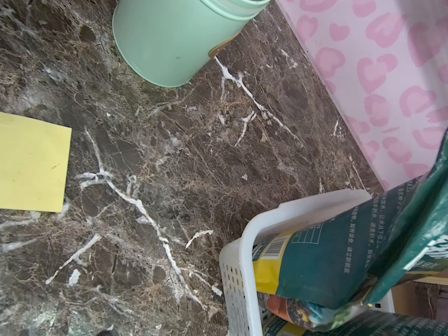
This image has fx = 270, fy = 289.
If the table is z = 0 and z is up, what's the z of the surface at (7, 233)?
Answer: Its height is 0.0 cm.
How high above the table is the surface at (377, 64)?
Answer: It's 9.7 cm up.
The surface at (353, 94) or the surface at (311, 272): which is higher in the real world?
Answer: It's the surface at (311, 272).
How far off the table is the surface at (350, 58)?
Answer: It's 6.0 cm up.
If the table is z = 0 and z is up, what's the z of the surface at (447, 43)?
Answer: It's 19.9 cm up.
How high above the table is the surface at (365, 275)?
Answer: Its height is 20.4 cm.
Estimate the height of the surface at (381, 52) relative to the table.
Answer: It's 10.9 cm up.
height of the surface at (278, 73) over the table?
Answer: Its height is 0.0 cm.
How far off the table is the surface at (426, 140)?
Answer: Its height is 11.6 cm.
